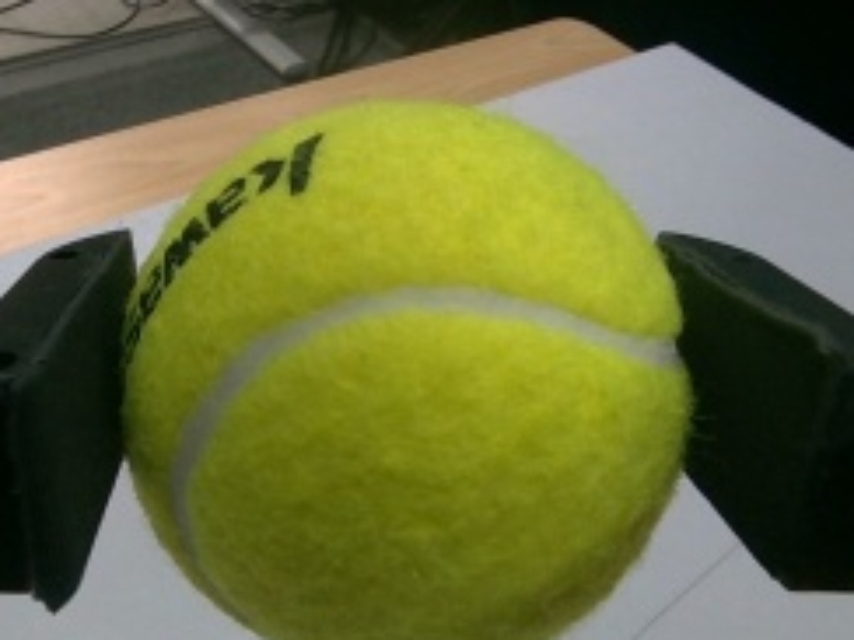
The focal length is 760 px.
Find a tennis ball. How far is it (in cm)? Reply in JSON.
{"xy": [407, 407], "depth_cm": 7.3}
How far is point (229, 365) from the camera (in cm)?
7.9
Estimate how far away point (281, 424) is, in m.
0.076
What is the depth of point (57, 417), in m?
0.079
